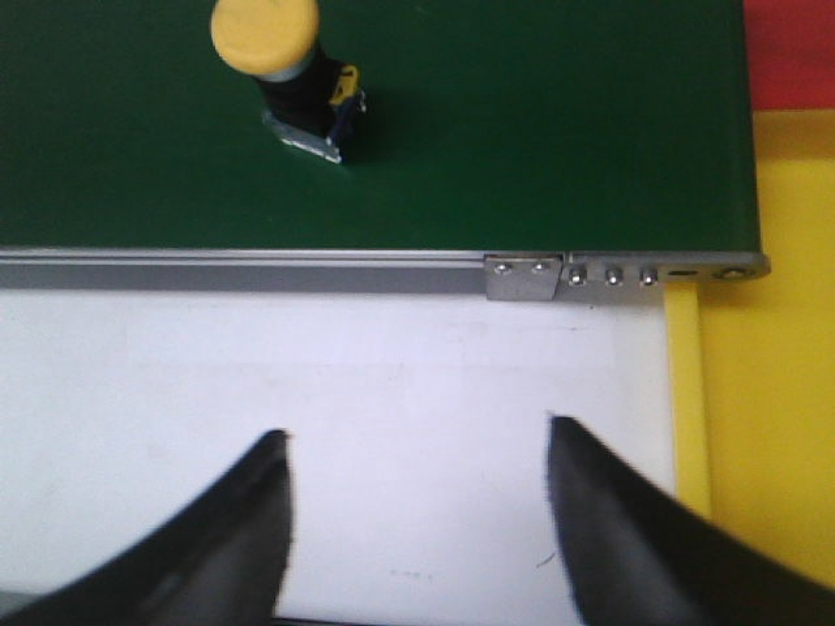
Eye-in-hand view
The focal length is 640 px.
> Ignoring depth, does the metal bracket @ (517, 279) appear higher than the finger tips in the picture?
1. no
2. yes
2.
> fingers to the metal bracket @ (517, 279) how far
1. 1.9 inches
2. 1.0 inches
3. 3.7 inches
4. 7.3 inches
4.
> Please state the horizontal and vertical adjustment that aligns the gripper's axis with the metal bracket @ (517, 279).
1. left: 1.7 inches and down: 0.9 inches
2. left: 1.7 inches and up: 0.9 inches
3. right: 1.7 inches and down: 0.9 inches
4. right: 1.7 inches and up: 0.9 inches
3.
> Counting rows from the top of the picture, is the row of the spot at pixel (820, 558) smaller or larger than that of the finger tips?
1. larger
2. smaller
1.
